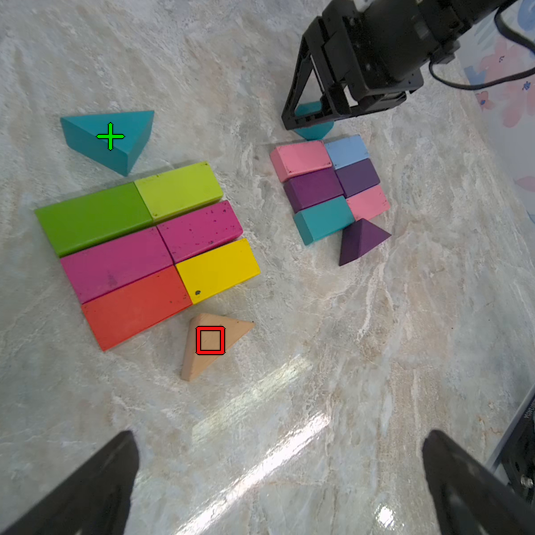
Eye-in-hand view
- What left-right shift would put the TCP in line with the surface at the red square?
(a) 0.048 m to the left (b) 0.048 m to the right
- a
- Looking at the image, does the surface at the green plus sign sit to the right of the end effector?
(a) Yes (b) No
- b
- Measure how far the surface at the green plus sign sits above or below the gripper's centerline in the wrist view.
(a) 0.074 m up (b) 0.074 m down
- a
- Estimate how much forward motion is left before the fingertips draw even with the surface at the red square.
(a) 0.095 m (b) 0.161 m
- a
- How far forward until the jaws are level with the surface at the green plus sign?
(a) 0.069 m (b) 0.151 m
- b
